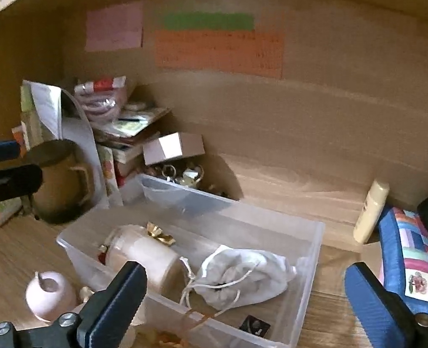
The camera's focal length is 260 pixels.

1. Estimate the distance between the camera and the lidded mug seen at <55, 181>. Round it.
33 centimeters.
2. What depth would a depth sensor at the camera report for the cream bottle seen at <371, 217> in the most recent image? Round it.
31 centimeters.
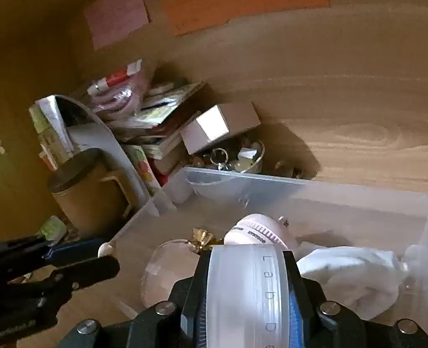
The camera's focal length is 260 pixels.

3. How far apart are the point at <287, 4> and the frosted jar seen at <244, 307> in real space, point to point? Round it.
28 centimeters.
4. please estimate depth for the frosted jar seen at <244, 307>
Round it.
8 centimeters.
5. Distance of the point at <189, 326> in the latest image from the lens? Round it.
7 centimeters.
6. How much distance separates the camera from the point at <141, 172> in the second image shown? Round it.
33 centimeters.
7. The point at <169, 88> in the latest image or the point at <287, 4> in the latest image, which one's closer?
The point at <287, 4> in the latest image.
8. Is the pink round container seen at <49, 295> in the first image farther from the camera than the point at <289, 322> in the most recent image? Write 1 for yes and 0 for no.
1
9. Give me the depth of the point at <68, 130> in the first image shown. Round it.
37 centimeters.
